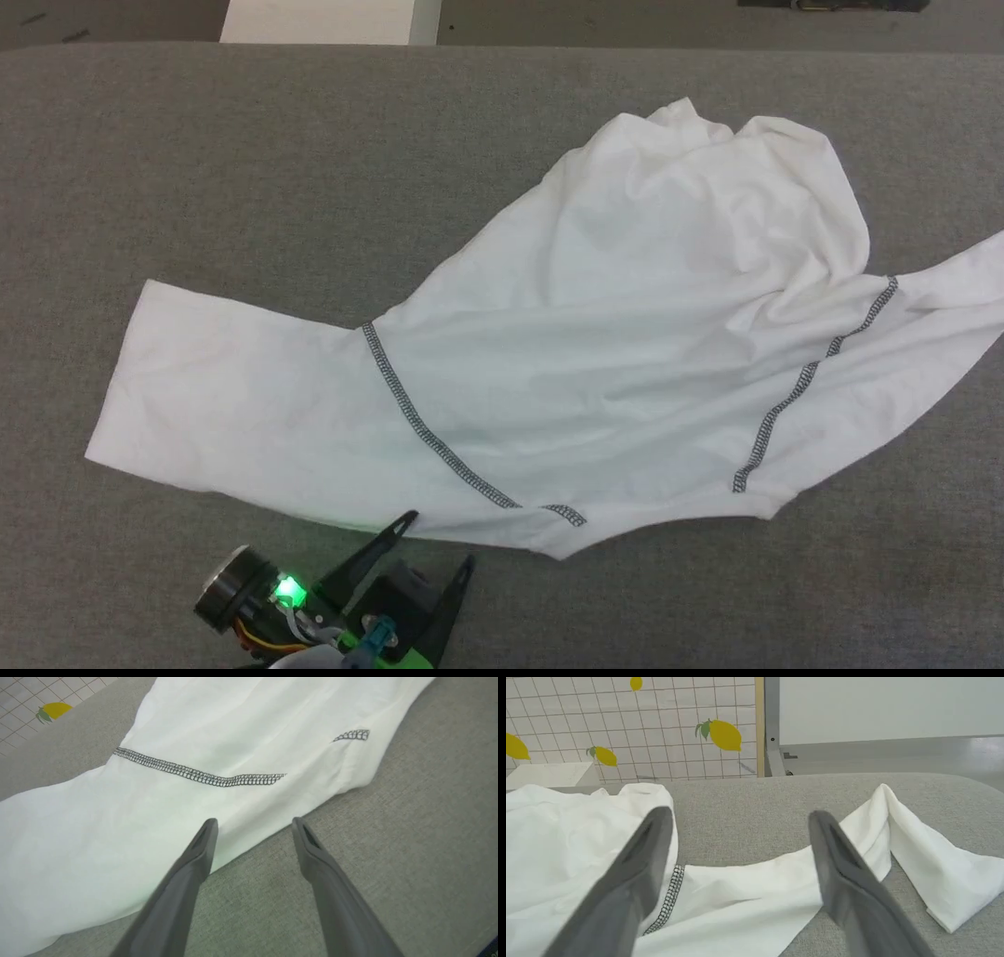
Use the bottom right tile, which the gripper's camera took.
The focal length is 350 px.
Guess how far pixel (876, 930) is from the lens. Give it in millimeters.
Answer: Estimated at 75 mm.
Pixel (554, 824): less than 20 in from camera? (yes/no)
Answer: yes
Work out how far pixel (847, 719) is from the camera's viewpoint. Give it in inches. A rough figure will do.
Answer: The camera is 41 in from pixel (847, 719).
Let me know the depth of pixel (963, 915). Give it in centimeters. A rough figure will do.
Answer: It's roughly 26 cm from the lens.
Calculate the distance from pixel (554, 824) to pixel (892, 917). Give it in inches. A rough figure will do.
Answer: Straight line: 11 in.
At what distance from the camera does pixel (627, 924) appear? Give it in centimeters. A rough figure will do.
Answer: Close to 7 cm.
